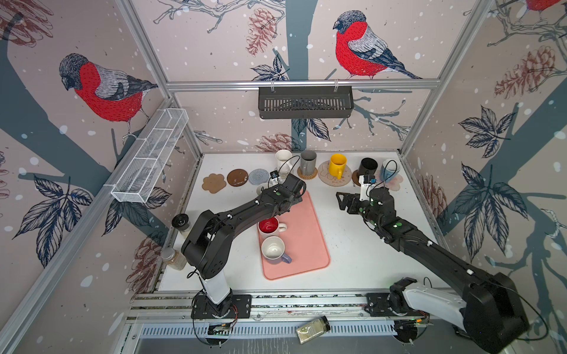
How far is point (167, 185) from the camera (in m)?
0.991
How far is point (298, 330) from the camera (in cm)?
67.0
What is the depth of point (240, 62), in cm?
90.4
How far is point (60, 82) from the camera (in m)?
0.541
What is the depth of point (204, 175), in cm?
112.8
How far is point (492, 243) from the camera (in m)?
0.705
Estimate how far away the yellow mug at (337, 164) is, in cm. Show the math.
Edge pixels: (335, 176), (339, 153)
Actual span ≈ 12.2 cm
Apparent span = √((339 - 335)² + (176 - 153)²) = 23 px
Focal length ≈ 210 px
Distance from the camera = focal length × actual span / apparent span = 210 × 12.2 / 23 = 111.4 cm
